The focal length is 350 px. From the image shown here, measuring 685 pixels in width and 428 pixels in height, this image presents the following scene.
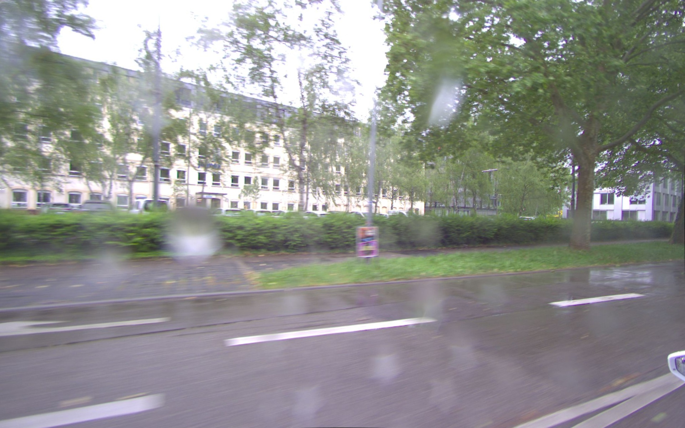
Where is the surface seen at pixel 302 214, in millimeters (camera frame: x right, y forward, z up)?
(-1703, 14108, 86)

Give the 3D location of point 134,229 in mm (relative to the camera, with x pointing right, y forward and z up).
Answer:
(-6670, 11112, -397)

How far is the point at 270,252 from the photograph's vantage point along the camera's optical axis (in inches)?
517

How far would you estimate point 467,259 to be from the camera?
12281 mm

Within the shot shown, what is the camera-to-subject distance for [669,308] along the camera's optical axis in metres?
6.37

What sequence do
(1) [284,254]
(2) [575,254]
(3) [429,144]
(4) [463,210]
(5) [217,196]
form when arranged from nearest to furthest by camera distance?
(1) [284,254], (2) [575,254], (3) [429,144], (4) [463,210], (5) [217,196]

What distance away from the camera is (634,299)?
719 centimetres

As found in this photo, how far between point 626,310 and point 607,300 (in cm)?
102

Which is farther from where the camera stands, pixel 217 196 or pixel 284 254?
pixel 217 196

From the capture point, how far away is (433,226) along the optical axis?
18.3 meters

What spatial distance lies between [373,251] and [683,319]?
6.72m

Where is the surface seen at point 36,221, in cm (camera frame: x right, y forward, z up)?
(-874, 996, -13)

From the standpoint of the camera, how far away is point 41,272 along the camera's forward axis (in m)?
8.82

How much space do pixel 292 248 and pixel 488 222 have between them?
40.6 feet

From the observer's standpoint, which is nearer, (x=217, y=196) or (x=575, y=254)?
(x=575, y=254)

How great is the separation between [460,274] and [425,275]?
46.8 inches

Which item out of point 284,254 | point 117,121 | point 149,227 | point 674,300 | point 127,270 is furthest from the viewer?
point 117,121

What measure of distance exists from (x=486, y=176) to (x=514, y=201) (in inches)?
549

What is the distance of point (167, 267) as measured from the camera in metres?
9.82

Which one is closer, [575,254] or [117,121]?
[575,254]

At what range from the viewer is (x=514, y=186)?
49180mm

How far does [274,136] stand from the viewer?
1638 cm

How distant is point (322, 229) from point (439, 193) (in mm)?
30886
